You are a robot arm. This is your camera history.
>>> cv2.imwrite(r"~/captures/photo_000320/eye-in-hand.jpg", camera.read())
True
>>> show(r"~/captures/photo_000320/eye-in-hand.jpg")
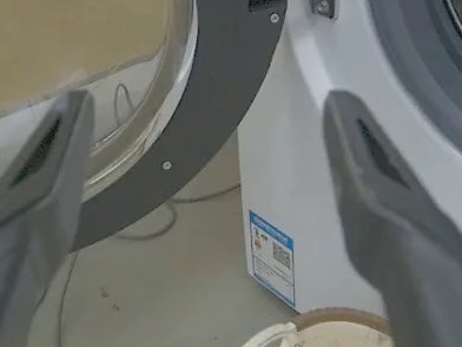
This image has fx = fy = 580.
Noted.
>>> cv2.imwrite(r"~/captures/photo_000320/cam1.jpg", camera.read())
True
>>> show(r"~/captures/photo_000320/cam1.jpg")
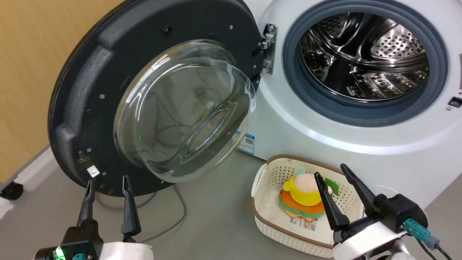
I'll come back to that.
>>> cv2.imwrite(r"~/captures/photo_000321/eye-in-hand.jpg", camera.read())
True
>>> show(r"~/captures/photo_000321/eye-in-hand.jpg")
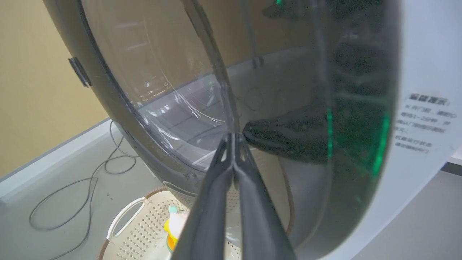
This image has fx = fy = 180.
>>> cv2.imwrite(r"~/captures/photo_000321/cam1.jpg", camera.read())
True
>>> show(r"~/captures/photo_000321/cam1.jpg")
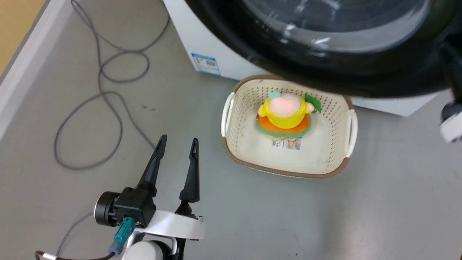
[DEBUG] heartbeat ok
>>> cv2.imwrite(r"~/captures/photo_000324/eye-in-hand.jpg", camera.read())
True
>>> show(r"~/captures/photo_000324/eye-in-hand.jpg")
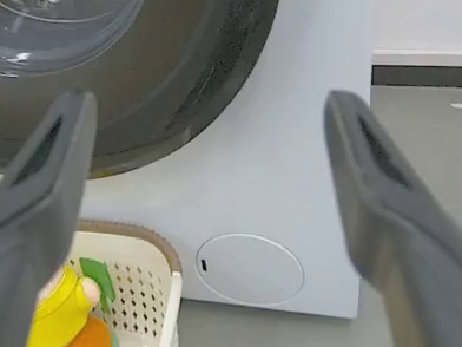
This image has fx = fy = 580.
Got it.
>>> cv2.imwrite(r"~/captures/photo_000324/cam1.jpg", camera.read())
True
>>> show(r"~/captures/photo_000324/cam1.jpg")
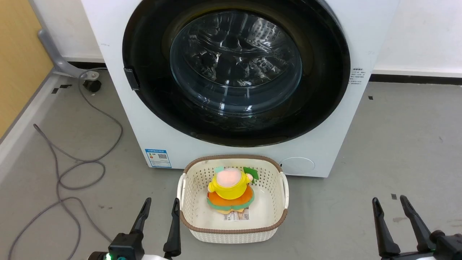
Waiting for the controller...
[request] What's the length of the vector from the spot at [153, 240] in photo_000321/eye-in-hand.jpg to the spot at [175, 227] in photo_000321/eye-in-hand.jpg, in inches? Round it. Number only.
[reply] 6
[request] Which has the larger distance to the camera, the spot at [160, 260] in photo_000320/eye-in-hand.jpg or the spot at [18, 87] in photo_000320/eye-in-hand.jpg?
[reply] spot at [160, 260] in photo_000320/eye-in-hand.jpg
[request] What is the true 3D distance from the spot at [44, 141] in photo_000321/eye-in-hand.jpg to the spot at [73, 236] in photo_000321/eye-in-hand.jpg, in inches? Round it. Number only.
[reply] 21
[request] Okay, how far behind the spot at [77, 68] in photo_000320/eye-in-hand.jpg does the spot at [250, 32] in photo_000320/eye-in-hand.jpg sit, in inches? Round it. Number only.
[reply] 3
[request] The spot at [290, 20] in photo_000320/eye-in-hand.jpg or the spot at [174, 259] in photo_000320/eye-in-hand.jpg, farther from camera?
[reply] spot at [174, 259] in photo_000320/eye-in-hand.jpg
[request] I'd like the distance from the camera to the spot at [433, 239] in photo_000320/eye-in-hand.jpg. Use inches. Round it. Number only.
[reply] 3
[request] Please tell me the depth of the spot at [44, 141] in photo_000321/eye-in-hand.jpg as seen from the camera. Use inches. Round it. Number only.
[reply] 32
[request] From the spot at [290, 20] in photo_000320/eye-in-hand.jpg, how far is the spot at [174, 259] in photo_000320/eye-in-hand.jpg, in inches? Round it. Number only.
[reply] 18
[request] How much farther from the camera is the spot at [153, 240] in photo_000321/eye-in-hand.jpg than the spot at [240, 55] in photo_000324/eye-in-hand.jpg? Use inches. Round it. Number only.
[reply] 3
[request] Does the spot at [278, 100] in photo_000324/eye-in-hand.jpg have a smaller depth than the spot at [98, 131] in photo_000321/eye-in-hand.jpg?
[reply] yes
